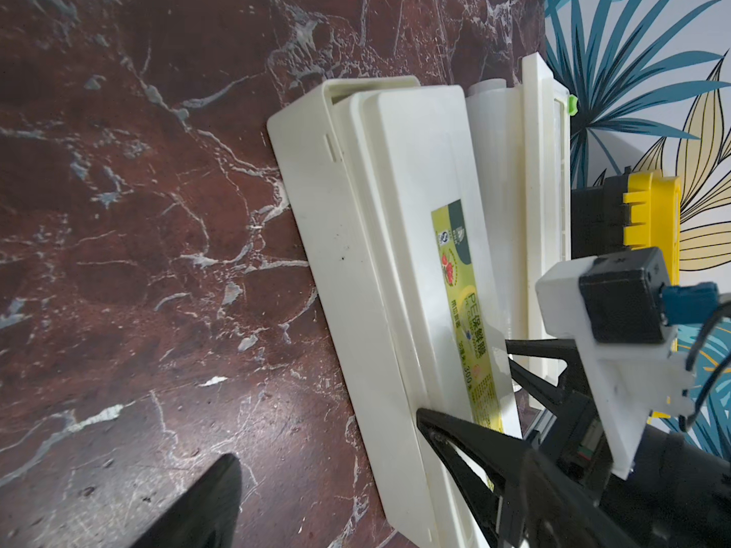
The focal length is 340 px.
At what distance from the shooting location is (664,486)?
0.499ft

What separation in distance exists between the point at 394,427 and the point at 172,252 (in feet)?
0.589

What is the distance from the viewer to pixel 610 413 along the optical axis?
0.148 metres

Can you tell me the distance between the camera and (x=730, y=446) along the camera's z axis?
57.2 cm

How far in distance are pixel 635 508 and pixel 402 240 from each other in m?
0.164

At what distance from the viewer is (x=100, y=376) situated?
17.0 cm

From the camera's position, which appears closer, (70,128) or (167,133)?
(70,128)

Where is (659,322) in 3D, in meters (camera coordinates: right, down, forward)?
(0.116, 0.018, 0.130)

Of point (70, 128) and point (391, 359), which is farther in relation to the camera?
point (391, 359)

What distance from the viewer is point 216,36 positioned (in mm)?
202

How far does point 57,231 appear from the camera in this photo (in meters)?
0.158

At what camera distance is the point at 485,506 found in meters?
0.188

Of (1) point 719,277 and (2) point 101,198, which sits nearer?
(2) point 101,198

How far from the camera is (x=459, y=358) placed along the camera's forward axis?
220 millimetres

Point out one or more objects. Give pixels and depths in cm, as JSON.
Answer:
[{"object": "milky plastic wrap roll", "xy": [494, 153], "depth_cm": 35.0}]

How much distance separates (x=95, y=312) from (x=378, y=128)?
161 millimetres

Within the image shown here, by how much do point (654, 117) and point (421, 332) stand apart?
63.4 centimetres

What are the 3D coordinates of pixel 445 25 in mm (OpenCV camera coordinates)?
(87, -252, 367)
